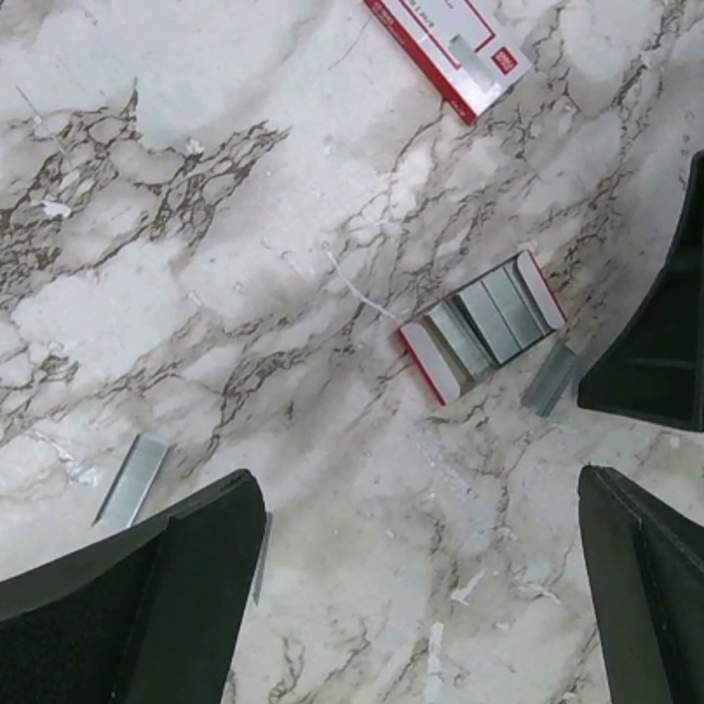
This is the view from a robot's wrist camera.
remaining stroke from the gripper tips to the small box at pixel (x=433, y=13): 0.230 meters
